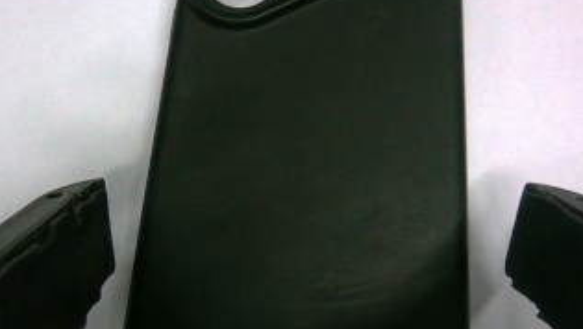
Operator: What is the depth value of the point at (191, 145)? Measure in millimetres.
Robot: ~119 mm
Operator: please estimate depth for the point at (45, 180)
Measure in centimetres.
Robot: ~12.7 cm
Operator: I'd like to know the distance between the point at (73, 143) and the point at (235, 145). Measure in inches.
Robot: ~2.2 in
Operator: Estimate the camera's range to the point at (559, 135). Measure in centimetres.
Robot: ~13.3 cm
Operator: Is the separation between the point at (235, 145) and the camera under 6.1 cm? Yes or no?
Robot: no
